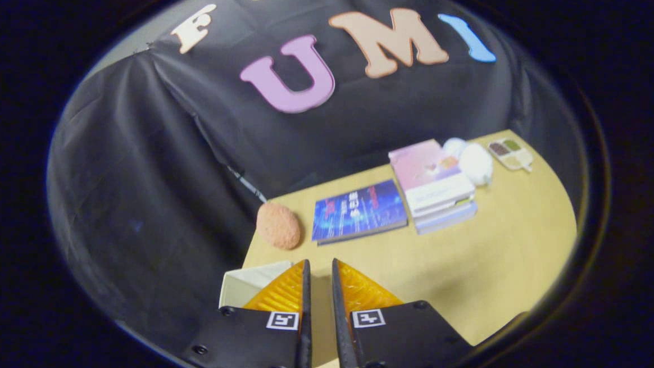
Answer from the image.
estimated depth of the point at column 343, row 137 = 70.3 cm
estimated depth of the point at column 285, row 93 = 59.5 cm
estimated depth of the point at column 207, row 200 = 65.6 cm
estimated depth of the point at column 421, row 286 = 28.5 cm
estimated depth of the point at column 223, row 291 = 28.0 cm
